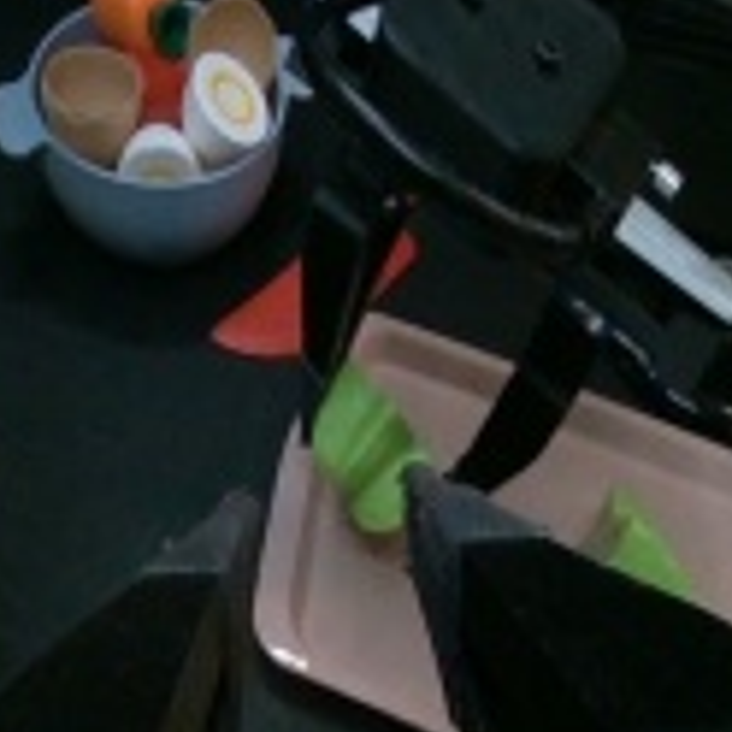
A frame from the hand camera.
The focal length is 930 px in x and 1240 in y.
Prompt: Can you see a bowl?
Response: Yes

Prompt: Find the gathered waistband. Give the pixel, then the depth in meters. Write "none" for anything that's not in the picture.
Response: none

